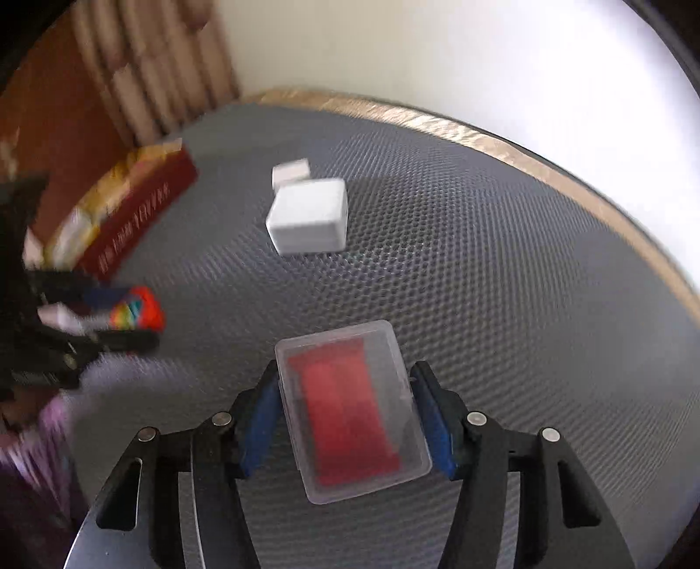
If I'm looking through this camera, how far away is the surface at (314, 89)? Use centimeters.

44.8 centimeters.

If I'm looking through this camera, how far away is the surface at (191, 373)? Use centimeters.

15.5 centimeters.

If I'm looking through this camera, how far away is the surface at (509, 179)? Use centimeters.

23.7 centimeters.

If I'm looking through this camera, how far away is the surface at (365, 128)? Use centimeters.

32.3 centimeters.

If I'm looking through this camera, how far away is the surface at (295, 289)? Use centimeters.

18.4 centimeters.

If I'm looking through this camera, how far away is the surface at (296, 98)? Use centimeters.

45.8 centimeters.

